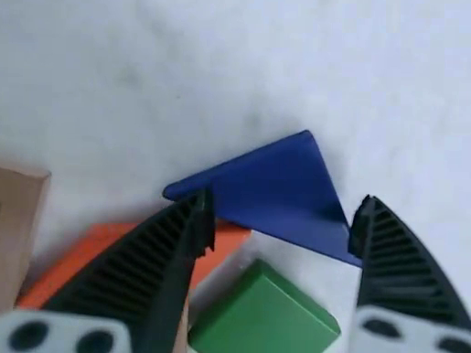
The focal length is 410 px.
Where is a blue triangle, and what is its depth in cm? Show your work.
Position in the image: (272, 188)
Edge pixels: (261, 232), (295, 134)
Apparent size = sqrt((295 - 261)^2 + (232 - 134)^2) = 104 px
Physical size: about 3.2 cm
Distance = focal length * physical size / apparent size = 410 * 3.2 / 104 = 12.6 cm
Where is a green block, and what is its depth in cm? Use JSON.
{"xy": [263, 317], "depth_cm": 14.1}
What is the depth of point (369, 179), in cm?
13.3
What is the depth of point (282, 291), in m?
0.14
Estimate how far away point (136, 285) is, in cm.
8.8
